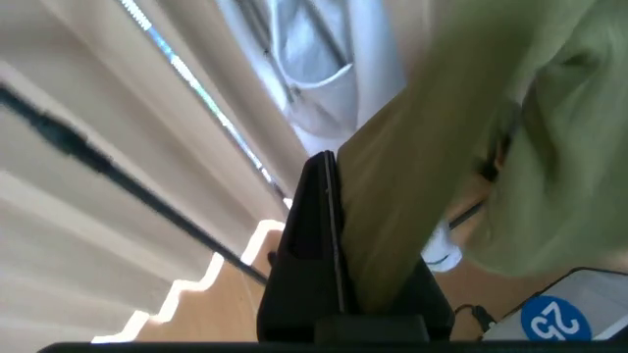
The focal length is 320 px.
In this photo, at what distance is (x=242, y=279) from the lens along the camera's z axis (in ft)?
4.034

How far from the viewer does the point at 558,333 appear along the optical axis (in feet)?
1.934

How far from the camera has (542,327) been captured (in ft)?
1.981

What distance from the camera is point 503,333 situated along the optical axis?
620mm
